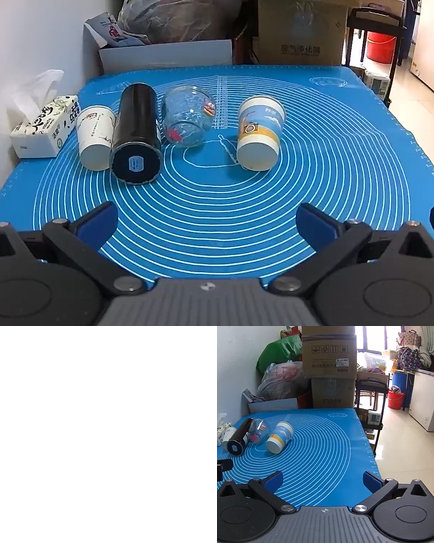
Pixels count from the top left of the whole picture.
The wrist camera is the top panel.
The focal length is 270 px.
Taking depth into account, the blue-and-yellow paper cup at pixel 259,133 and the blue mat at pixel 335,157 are 12.8 cm apart.
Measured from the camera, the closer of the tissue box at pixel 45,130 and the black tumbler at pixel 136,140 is the black tumbler.
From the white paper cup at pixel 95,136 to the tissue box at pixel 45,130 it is 10.9 cm.
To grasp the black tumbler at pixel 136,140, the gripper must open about 5.6 cm.
